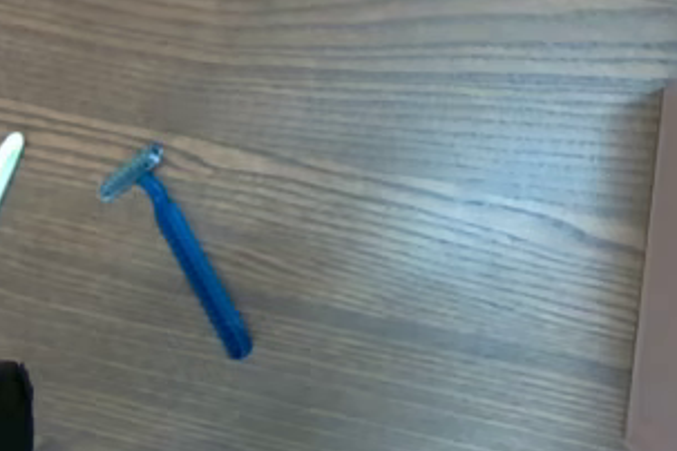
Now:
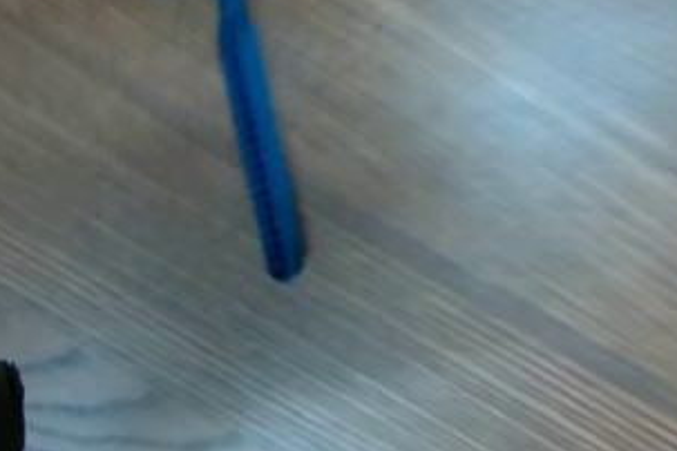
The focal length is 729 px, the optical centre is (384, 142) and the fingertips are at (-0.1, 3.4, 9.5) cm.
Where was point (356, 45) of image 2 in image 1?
[245, 191]
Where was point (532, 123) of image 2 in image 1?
[369, 203]
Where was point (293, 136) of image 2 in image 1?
[221, 263]
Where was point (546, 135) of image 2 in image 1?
[380, 207]
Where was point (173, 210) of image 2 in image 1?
[160, 338]
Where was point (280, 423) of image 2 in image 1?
out of view
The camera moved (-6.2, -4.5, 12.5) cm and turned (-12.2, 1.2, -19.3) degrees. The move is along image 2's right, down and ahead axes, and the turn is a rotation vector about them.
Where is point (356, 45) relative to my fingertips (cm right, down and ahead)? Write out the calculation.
Match in image 1: (245, 191)
Lens distortion: small
Corrected for the turn = (245, 191) rotated by (12.2, -1.2, 19.3) degrees = (245, -15)
Parallax in x = 245 - 356 = -111 px
Pixels from centre = 245 - 384 = -139 px
Depth = (focal length × move right - pixels from centre × move ahead) / parallax = (729 × (-6.2) - (-139) × 12.5) / (-111) = (-4519.8 - (-1737.5)) / (-111) = -2782.3 / (-111) = 25.1 cm
Right of the camera = (x - centre x) × depth / focal length = (356 - 384) × 25.1 / 729 = -1.0 cm
Down from the camera = (y - centre y) × depth / focal length = (45 - 142) × 25.1 / 729 = -3.3 cm
From the fingertips = (right, down, depth) - fingertips = (-1.0, -3.3, 25.1) - (-0.1, 3.4, 9.5) = (-0.9, -6.7, 15.6) cm
Between the fingers? no
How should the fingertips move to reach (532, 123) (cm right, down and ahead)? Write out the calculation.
Match in image 1: (369, 203)
Lens distortion: small
Corrected for the turn = (369, 203) rotated by (12.2, -1.2, 19.3) degrees = (360, 39)
Parallax in x = 360 - 532 = -172 px
Pixels from centre = 360 - 384 = -24 px
Depth = (focal length × move right - pixels from centre × move ahead) / parallax = (729 × (-6.2) - (-24) × 12.5) / (-172) = (-4519.8 - (-300)) / (-172) = -4219.8 / (-172) = 24.5 cm
Right of the camera = (x - centre x) × depth / focal length = (532 - 384) × 24.5 / 729 = 5.0 cm
Down from the camera = (y - centre y) × depth / focal length = (123 - 142) × 24.5 / 729 = -0.6 cm
From the fingertips = (right, down, depth) - fingertips = (5.0, -0.6, 24.5) - (-0.1, 3.4, 9.5) = (5.1, -4.0, 15.0) cm
Between the fingers? no
